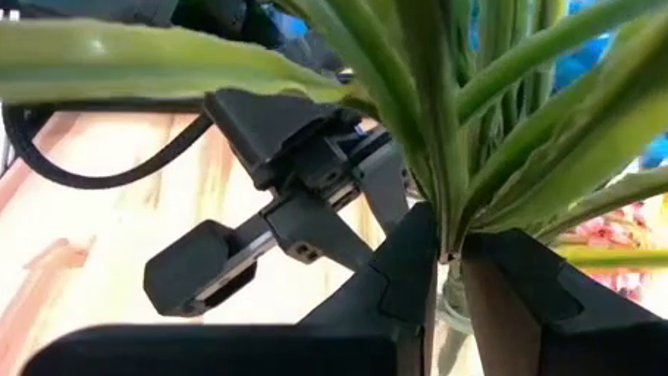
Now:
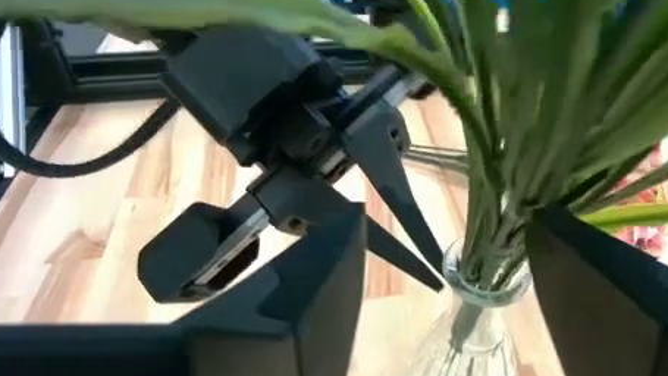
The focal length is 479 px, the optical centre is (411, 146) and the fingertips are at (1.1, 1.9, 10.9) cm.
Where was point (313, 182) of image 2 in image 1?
[323, 211]
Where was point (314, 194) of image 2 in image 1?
[322, 222]
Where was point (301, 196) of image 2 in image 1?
[310, 223]
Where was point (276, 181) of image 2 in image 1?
[288, 207]
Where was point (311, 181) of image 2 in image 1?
[322, 209]
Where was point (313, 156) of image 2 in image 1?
[326, 186]
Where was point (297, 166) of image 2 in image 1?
[309, 195]
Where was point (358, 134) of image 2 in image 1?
[370, 170]
